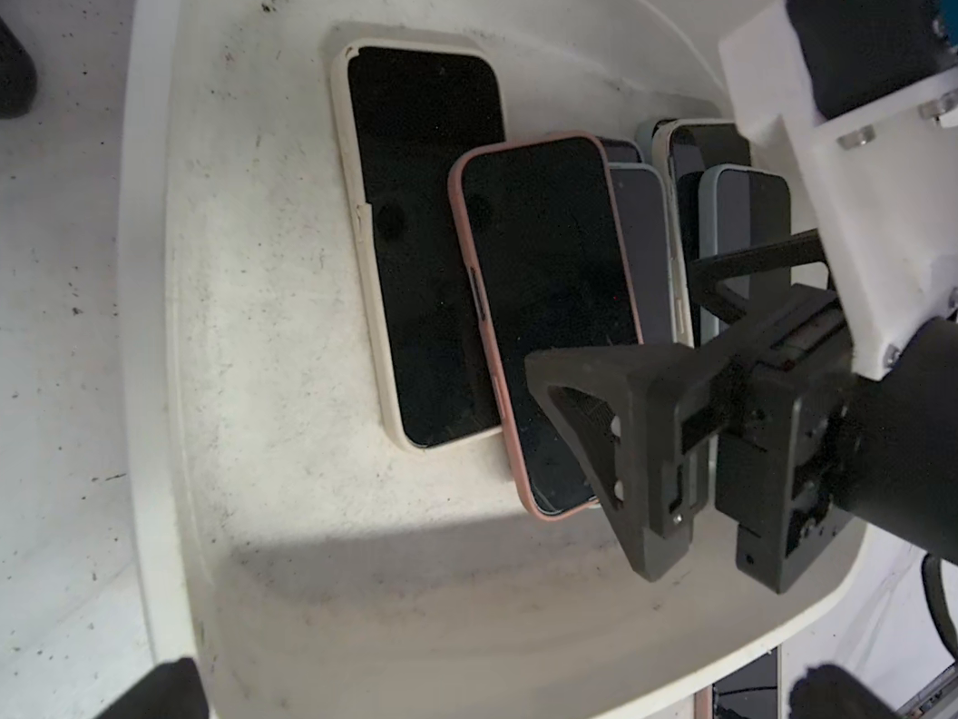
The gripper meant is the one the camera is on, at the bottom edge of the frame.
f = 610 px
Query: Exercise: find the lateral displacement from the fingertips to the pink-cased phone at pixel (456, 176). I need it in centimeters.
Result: Left 2.1 cm
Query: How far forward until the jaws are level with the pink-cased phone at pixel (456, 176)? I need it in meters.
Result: Roughly 0.194 m
